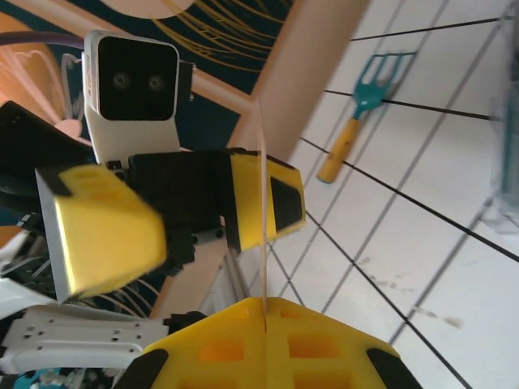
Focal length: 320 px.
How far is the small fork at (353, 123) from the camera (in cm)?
45.6
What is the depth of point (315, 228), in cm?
48.9
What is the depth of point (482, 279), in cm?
25.5
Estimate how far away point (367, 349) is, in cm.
6.2
